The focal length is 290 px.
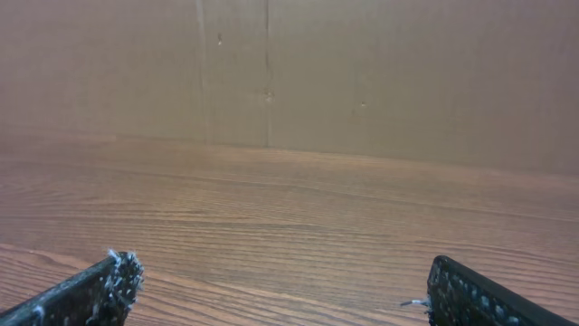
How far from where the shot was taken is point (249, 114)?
0.636 meters

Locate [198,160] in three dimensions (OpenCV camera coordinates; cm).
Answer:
(-17.8, -0.2, 59.2)

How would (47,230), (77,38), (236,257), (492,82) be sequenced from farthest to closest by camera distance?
(77,38) > (492,82) > (47,230) > (236,257)

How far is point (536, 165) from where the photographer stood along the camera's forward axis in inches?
21.94

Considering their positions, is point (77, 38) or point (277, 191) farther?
point (77, 38)

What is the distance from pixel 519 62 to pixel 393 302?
479 mm

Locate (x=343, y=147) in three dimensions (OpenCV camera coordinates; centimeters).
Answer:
(11.9, -3.0, 62.2)

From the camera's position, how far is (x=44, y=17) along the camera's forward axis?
0.643 metres

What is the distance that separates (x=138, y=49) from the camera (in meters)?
0.629

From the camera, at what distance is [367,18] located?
525mm

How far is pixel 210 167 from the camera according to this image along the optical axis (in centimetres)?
56.7

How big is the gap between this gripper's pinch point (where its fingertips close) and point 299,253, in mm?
275

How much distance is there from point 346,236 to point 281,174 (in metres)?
0.193

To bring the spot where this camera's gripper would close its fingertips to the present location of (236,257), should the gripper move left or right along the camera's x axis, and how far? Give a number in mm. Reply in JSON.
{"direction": "left", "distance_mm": 60}

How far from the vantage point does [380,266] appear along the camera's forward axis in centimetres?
33.9

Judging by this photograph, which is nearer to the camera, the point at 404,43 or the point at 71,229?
the point at 71,229

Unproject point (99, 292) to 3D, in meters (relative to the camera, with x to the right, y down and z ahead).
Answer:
(-0.048, 0.034, 0.074)

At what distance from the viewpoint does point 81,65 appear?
0.670 meters

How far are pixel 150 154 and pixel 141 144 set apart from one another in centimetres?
7.4

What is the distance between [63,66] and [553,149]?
104.7 cm

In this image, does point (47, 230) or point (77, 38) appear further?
point (77, 38)

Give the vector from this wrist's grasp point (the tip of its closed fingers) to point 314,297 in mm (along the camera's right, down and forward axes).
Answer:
(28, 105, 206)

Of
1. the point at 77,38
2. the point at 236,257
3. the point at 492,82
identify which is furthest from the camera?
the point at 77,38

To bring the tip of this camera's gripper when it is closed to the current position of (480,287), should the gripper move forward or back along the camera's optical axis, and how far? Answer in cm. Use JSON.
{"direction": "back", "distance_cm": 2.3}

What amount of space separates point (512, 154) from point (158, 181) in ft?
2.175

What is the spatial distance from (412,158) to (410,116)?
90mm

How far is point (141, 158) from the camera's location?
600mm
